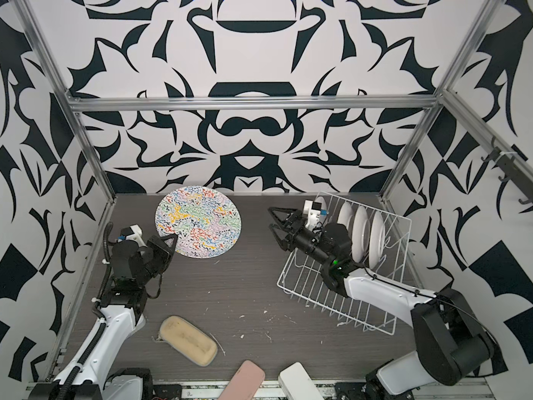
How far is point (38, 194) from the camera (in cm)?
84.0
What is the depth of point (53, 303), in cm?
91.1
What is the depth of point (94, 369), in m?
0.446
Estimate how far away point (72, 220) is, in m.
1.007
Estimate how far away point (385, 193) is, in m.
1.262
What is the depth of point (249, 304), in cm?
93.6
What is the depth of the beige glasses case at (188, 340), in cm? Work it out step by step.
Real size ~ 18.7 cm
Endpoints: (161, 323), (216, 357)
Apparent size = sqrt((216 - 161)**2 + (357 - 323)**2) = 65 px
Focal length ~ 290 px
Distance from the camera = focal length * real size / apparent size = 290 * 18.7 / 65 = 83.4 cm
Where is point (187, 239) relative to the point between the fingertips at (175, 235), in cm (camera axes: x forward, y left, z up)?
0.3, -3.1, -1.2
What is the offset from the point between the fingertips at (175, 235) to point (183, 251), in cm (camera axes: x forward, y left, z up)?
-2.4, -2.5, -4.4
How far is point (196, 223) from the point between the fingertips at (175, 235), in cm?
7.2
